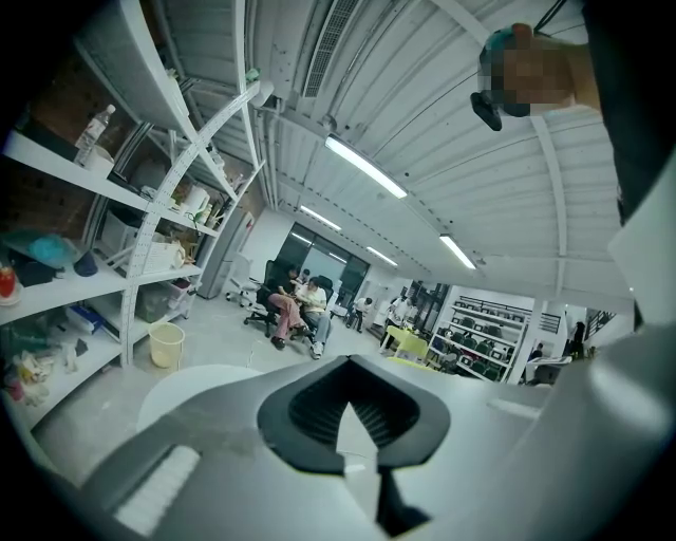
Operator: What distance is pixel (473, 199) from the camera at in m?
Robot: 1.65
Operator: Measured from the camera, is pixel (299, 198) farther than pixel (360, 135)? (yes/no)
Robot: yes
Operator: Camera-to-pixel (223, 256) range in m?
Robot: 1.98
